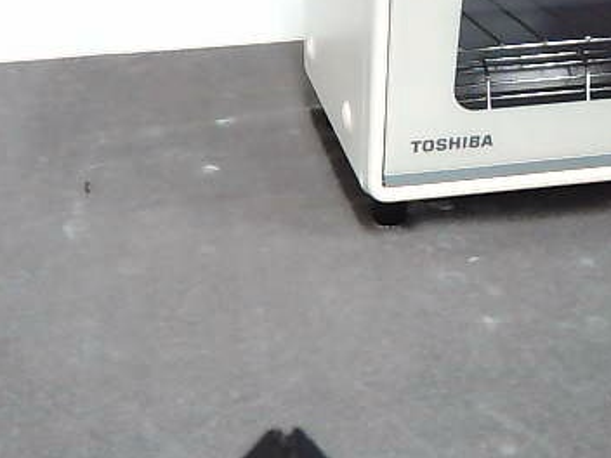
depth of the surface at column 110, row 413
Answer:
0.303 m
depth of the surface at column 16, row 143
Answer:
0.533 m
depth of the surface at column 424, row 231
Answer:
0.421 m
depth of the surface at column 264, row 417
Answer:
0.300 m
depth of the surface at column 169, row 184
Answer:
0.476 m
